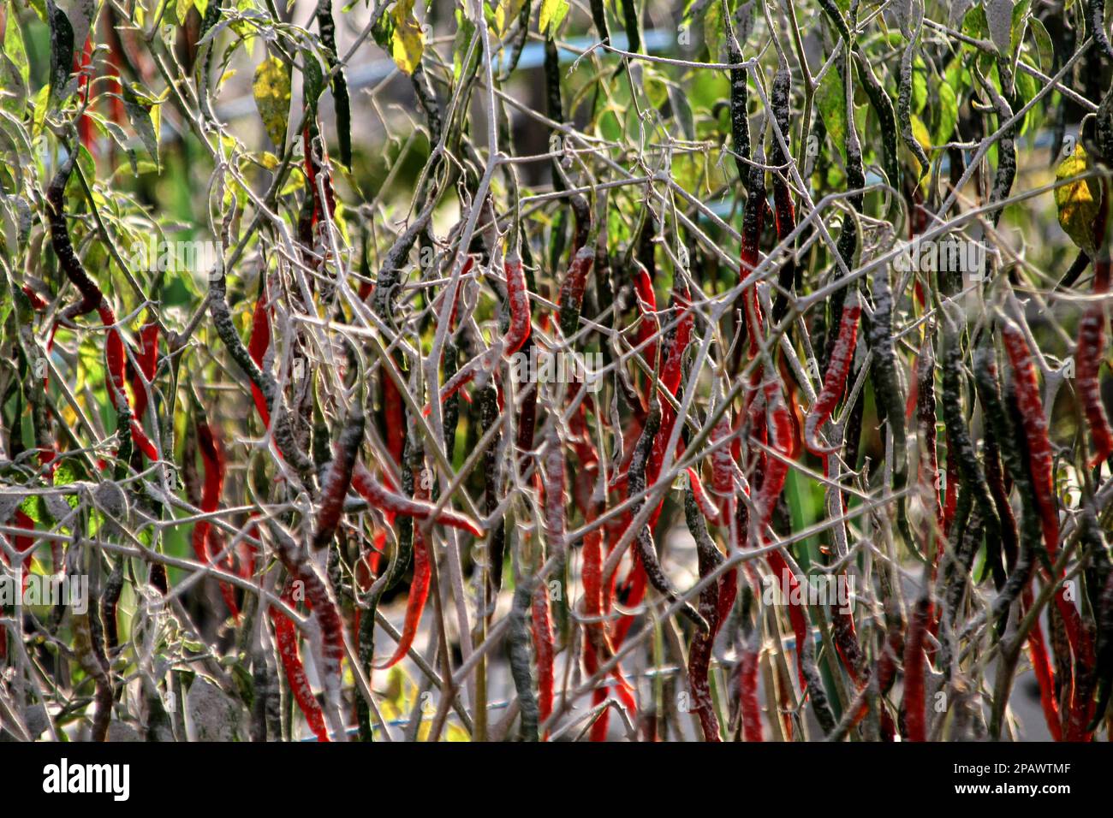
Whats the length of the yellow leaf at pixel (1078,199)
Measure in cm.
4.6
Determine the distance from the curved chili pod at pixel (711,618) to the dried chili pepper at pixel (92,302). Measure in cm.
31.5
